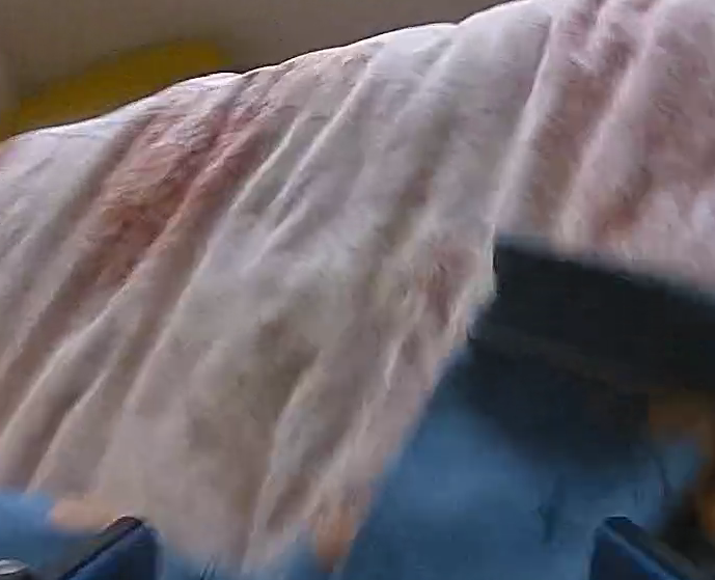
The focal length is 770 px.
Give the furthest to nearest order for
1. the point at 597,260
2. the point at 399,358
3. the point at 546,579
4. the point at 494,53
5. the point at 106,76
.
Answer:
the point at 106,76, the point at 494,53, the point at 399,358, the point at 597,260, the point at 546,579

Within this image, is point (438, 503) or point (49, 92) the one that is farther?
point (49, 92)

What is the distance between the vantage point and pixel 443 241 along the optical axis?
30.9cm

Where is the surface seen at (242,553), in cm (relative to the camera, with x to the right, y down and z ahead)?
(-4.1, 9.1, 25.8)

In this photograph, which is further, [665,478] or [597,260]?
[597,260]

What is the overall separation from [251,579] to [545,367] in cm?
11.8

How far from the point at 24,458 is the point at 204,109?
227 millimetres

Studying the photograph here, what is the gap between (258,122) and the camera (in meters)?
0.407

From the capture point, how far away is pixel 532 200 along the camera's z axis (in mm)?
299

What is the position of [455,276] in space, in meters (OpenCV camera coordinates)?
(0.037, -0.005, 0.295)

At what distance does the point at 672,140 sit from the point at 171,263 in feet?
0.767

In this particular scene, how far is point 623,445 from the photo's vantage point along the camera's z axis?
0.207 metres

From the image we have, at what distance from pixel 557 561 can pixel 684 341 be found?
7.1cm

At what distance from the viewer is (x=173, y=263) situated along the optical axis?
0.370 m

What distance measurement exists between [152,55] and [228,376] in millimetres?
1497

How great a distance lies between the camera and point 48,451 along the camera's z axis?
0.330 metres

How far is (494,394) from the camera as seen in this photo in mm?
235

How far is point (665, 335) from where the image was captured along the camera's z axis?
0.210 metres

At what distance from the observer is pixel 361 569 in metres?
0.207

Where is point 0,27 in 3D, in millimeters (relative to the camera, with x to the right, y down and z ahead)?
(-854, -639, 1656)

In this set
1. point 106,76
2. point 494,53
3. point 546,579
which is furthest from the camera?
point 106,76

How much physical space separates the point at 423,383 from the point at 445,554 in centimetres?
8.0

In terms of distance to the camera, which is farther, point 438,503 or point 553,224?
point 553,224
